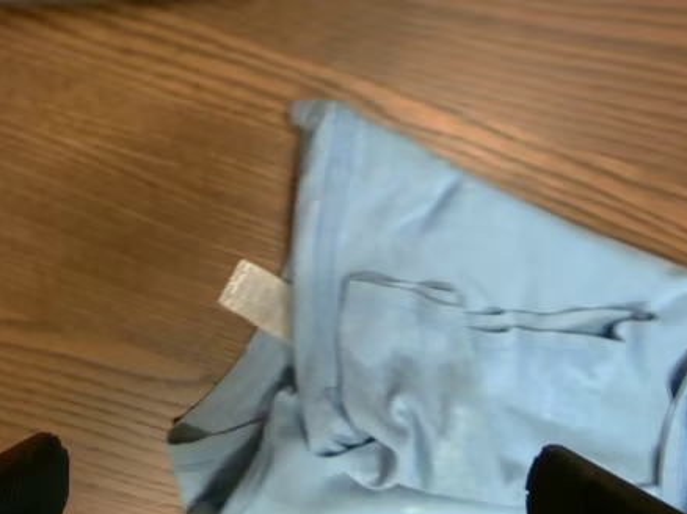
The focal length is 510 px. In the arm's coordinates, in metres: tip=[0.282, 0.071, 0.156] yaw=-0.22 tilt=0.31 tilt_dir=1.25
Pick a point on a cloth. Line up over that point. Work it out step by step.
Cloth: pixel (504, 336)
Spot straight below the gripper: (289, 307)
Gap right in the picture ~ 0.111 m
Gap up in the picture ~ -0.017 m
Picture right, in the arm's axes = (cos(yaw), sin(yaw)) = (cos(-0.22), sin(-0.22)) = (0.976, -0.218)
Picture up, in the arm's axes = (-sin(yaw), cos(yaw)) = (0.218, 0.976)
Move = gap right * picture right + gap up * picture up = 0.111 * (0.976, -0.218) + (-0.017) * (0.218, 0.976) = (0.105, -0.041) m
New position = tip + move = (0.282, 0.071) + (0.105, -0.041) = (0.387, 0.030) m
Length of the move = sqrt(0.105**2 + (-0.041)**2) = 0.113 m
Already lined up (within 0.02 m)? 0.113 >= 0.02, so no
